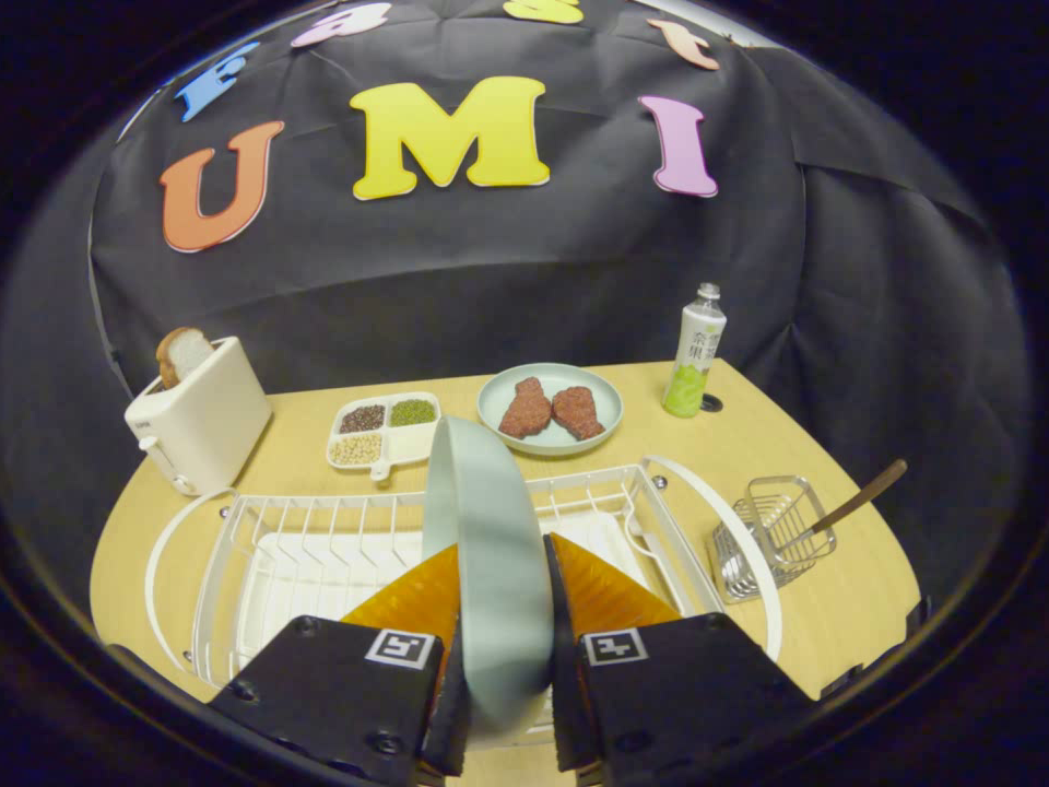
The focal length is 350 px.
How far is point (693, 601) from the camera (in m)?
0.222
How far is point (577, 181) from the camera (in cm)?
51.0
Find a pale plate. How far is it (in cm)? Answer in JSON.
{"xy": [553, 444], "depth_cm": 39.8}
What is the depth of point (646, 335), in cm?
70.6
